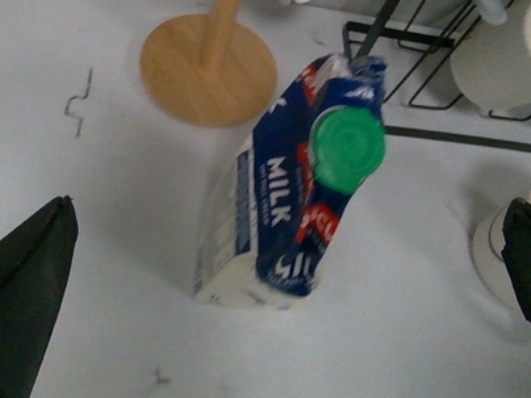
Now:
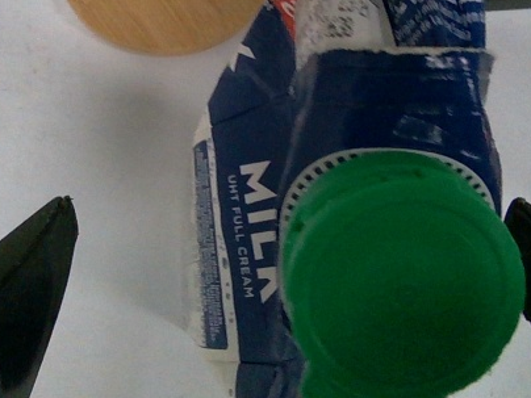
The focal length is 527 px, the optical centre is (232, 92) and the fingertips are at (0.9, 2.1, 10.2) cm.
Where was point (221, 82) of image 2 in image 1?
[262, 119]
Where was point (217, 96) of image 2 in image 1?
[259, 126]
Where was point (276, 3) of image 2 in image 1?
[302, 78]
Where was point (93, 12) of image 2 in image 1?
[159, 90]
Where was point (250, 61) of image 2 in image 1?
[282, 106]
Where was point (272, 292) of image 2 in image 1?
[279, 219]
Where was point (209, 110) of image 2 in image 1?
[253, 134]
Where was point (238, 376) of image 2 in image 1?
[257, 260]
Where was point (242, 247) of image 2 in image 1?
[265, 199]
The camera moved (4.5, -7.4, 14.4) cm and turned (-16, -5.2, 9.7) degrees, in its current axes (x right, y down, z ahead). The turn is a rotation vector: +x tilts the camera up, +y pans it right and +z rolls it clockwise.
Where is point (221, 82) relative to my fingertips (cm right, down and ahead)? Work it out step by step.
In image 1: (262, 119)
Lens distortion: small
Without the rotation = (262, 119) rotated by (16, 5.2, -9.7) degrees = (303, -40)
Parallax in y = -40 − 82 = -122 px
Pixels from centre = -40 − 92 = -132 px
Depth = (focal length × move down − pixels from centre × move ahead) ÷ parallax = (527 × (-7.4) − (-132) × 14.4) ÷ (-122) = (-3899.8 − (-1900.8)) ÷ (-122) = -1999 ÷ (-122) = 16.4 cm
Right of the camera = (x − centre x) × depth ÷ focal length = (221 − 232) × 16.4 ÷ 527 = -0.3 cm
Down from the camera = (y − centre y) × depth ÷ focal length = (82 − 92) × 16.4 ÷ 527 = -0.3 cm
From the fingertips = (right, down, depth) − fingertips = (-0.3, -0.3, 16.4) − (0.9, 2.1, 10.2) = (-1.2, -2.4, 6.2) cm
Between the fingers? no
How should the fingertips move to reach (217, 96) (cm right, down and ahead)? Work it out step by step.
In image 1: (259, 126)
Lens distortion: small
Without the rotation = (259, 126) rotated by (16, 5.2, -9.7) degrees = (301, -32)
Parallax in y = -32 − 96 = -128 px
Pixels from centre = -32 − 92 = -124 px
Depth = (focal length × move down − pixels from centre × move ahead) ÷ parallax = (527 × (-7.4) − (-124) × 14.4) ÷ (-128) = (-3899.8 − (-1785.6)) ÷ (-128) = -2114.2 ÷ (-128) = 16.5 cm
Right of the camera = (x − centre x) × depth ÷ focal length = (217 − 232) × 16.5 ÷ 527 = -0.5 cm
Down from the camera = (y − centre y) × depth ÷ focal length = (96 − 92) × 16.5 ÷ 527 = 0.1 cm
From the fingertips = (right, down, depth) − fingertips = (-0.5, 0.1, 16.5) − (0.9, 2.1, 10.2) = (-1.4, -2.0, 6.3) cm
Between the fingers? no
